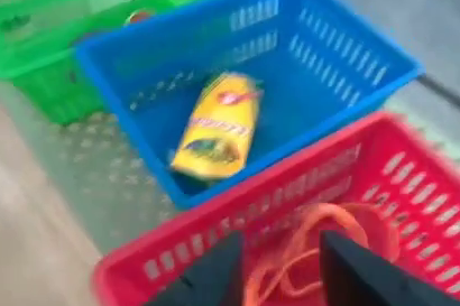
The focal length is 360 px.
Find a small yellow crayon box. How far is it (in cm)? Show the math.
Pixel: (214, 124)
Edges: (191, 114), (252, 140)
Span in pixels = √((252 - 191)² + (140 - 114)²) = 66 px
True span ≈ 3.7 cm
Distance = focal length · true span / span in pixels = 360 · 3.7 / 66 = 20.2 cm
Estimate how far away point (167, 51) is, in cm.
21.3
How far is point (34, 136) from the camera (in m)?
0.221
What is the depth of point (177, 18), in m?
0.202
